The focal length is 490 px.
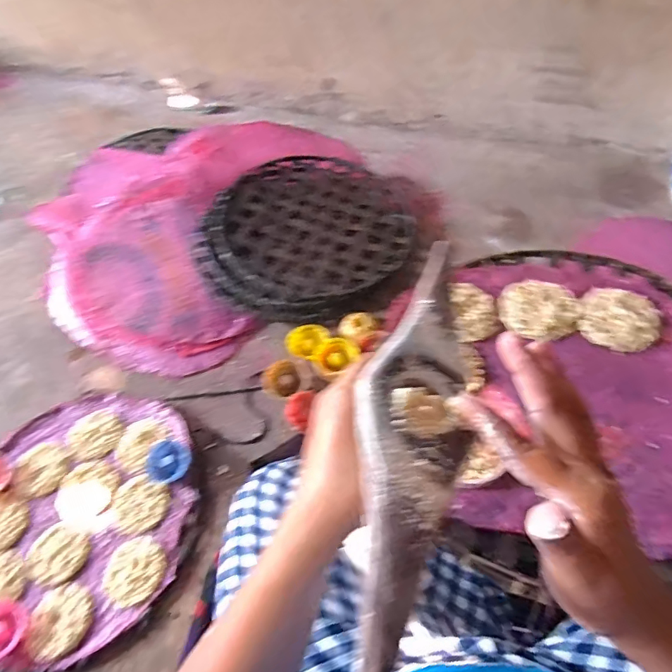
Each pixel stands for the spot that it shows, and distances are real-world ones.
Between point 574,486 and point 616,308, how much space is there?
0.36 metres

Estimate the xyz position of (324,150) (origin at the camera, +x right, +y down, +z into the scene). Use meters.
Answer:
(-0.026, -0.416, 1.100)

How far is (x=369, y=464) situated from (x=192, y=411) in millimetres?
564

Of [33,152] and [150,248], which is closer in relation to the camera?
[150,248]

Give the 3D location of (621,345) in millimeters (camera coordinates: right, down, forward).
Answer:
(300, 10, 517)

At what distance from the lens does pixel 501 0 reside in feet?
2.86

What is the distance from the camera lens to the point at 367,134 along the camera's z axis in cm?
114.2

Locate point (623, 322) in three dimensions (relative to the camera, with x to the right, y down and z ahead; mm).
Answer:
(305, -15, 522)

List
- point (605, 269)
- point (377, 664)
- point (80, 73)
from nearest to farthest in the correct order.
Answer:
point (377, 664)
point (605, 269)
point (80, 73)

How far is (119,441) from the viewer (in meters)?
0.72

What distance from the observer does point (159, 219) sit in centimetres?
91.8

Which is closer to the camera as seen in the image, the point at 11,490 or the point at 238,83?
the point at 11,490

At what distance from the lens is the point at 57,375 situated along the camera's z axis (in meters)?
0.84

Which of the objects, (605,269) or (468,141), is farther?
(468,141)

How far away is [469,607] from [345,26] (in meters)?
1.04

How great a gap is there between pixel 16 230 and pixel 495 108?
3.403ft

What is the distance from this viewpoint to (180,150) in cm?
108.8

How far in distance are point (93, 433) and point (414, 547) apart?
0.66 meters

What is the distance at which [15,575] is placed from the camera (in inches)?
25.00

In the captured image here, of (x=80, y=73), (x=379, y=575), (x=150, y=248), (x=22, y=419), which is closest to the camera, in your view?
(x=379, y=575)

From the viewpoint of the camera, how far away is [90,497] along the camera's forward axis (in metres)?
0.69

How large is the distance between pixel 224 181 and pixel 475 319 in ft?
2.22

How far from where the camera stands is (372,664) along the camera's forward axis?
0.614 feet
